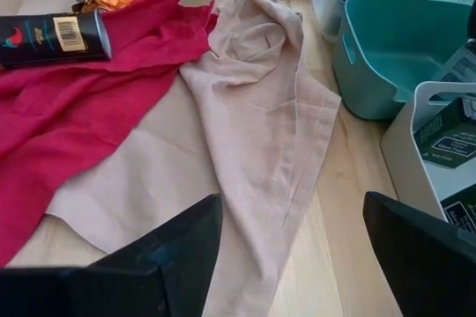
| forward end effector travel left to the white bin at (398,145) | 19 centimetres |
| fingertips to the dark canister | Left by 22 centimetres / up by 7 centimetres / forward by 20 centimetres |
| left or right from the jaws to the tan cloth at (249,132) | Left |
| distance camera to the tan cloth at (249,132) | 30 centimetres |
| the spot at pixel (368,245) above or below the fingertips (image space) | Below |
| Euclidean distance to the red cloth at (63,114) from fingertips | 27 centimetres |
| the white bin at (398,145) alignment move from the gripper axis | Right by 12 centimetres / down by 4 centimetres |
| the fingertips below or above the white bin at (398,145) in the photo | Below |
